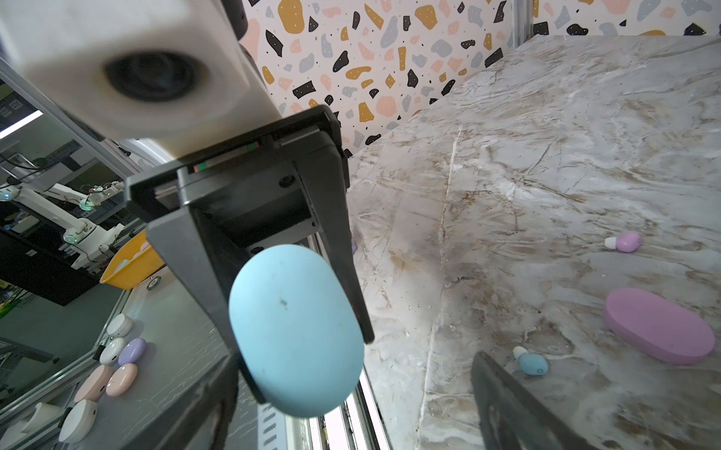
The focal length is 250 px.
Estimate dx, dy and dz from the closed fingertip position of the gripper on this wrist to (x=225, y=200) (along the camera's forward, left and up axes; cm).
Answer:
(1.7, 5.6, 5.9)

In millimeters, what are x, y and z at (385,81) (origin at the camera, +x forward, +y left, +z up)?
(666, -82, 348)

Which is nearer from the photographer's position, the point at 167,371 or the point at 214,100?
the point at 214,100

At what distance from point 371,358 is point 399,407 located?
0.057 meters

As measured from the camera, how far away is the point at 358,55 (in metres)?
0.618

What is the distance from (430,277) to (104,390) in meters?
0.615

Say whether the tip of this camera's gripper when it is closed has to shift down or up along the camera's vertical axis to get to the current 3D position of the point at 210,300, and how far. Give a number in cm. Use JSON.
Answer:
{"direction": "up", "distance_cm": 2.2}

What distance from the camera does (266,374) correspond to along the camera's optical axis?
8.5cm

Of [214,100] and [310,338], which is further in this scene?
[310,338]

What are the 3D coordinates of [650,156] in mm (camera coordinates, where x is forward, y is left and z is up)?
(317, -372, 77)

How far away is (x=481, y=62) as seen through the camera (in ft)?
2.342

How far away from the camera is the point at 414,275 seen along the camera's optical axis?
35.1 centimetres

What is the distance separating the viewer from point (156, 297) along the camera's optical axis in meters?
0.615

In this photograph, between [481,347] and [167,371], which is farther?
[167,371]

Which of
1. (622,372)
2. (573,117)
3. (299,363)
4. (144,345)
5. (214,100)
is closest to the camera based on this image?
(214,100)

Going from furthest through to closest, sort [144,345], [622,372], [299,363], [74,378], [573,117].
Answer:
1. [74,378]
2. [144,345]
3. [573,117]
4. [622,372]
5. [299,363]

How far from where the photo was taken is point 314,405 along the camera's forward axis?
0.285 ft

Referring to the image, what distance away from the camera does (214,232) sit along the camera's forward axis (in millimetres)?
113

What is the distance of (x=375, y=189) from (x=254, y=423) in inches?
15.74

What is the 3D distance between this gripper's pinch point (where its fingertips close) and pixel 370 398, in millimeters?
223

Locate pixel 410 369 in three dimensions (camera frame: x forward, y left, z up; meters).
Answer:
(0.277, -0.061, -0.152)

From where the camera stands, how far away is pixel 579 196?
12.69 inches

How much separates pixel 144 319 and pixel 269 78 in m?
0.592

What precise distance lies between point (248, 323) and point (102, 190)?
1241 millimetres

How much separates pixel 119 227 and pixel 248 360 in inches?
52.90

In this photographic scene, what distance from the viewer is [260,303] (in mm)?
87

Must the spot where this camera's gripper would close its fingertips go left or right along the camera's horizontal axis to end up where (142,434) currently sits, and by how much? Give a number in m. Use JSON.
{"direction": "left", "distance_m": 0.050}
